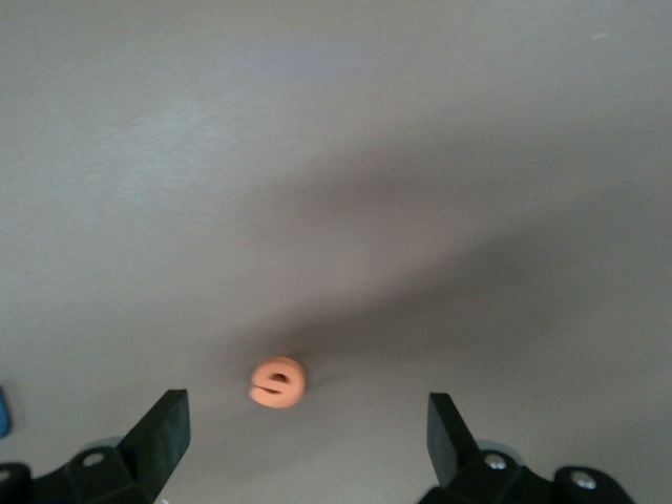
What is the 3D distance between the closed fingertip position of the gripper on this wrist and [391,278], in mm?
72

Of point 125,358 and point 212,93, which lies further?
point 125,358

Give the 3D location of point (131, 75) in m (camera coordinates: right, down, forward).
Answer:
(-0.092, -0.080, 0.180)

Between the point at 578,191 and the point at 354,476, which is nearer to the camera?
the point at 578,191

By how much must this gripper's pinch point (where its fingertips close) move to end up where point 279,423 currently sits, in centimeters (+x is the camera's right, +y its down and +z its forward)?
(-2.1, 3.3, 5.6)

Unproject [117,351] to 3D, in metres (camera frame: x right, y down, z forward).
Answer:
(-0.114, 0.050, 0.208)

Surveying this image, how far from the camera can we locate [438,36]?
7.09 inches

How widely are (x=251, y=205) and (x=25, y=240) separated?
0.365 feet

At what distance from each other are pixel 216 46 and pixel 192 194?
2.63 inches

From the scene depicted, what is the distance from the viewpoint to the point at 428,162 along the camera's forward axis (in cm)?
19.2

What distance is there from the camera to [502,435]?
22.6 centimetres

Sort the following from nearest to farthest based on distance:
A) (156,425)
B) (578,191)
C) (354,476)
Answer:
1. (156,425)
2. (578,191)
3. (354,476)

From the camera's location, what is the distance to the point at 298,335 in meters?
0.209

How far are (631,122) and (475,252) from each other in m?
0.095

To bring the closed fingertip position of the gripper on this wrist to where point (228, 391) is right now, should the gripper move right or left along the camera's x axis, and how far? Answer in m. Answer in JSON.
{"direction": "left", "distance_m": 0.048}

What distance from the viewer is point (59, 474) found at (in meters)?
0.102

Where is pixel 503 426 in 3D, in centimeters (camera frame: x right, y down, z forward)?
(9.2, 9.7, 22.5)

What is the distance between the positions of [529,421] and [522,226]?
11.1 cm

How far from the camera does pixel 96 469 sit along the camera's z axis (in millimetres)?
101

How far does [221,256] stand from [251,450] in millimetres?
111

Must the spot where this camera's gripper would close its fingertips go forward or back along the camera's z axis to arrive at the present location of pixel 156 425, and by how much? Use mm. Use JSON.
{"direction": "back", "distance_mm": 41}

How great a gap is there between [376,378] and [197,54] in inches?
7.06

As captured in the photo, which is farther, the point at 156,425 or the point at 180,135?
the point at 180,135

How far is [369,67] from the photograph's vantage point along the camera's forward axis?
182 mm

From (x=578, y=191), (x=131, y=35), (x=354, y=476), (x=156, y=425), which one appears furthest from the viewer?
(x=354, y=476)

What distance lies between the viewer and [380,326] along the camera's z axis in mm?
209

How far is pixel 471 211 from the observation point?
19.8 cm
